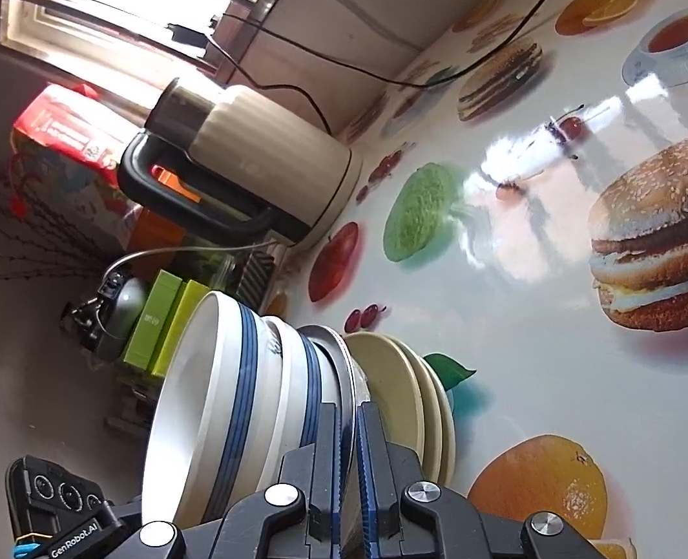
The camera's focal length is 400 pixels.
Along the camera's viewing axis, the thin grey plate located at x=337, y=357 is 14.9 centimeters out.
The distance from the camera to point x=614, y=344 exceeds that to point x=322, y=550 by 6.0 centimeters.
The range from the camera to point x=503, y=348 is 17.0 centimeters.
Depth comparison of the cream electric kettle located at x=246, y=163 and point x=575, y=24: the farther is the cream electric kettle located at x=246, y=163.
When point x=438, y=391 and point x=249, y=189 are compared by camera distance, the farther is point x=249, y=189.
